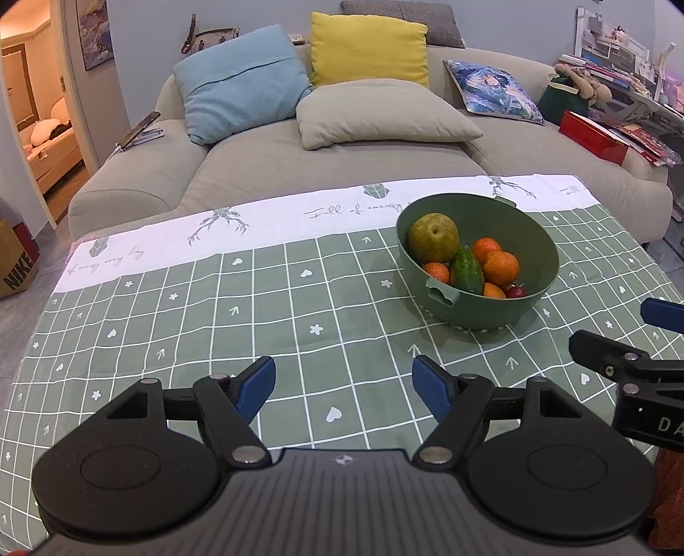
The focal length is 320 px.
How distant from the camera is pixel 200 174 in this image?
71.1 centimetres

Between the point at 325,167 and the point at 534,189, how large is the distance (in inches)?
18.04

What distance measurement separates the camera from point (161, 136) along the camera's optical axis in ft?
2.573

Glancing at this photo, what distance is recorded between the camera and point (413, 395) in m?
0.290

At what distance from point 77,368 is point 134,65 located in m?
1.396

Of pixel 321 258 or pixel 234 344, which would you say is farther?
pixel 321 258

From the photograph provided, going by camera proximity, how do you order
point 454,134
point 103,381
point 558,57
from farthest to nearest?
point 558,57 > point 454,134 > point 103,381

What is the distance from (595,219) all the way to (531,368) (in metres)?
0.449

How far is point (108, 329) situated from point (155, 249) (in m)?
0.180

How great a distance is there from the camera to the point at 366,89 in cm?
79.0

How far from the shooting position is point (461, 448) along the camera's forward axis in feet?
0.203

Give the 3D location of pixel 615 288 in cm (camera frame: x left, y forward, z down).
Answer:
(-42.4, 36.4, 0.4)

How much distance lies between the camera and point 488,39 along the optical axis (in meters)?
1.060

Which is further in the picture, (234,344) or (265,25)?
(265,25)

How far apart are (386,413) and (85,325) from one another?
44.2 centimetres

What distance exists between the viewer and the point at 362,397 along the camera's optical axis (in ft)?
0.953

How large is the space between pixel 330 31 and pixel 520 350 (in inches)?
45.32

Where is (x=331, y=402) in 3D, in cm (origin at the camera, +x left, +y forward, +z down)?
(1.2, 28.9, 11.0)

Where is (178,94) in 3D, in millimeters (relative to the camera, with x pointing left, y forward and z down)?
(622, 918, -718)

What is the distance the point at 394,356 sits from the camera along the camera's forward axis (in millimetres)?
322

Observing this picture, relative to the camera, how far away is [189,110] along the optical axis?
0.841 meters

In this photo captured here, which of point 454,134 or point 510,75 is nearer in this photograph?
point 454,134

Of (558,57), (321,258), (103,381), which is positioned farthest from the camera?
(558,57)
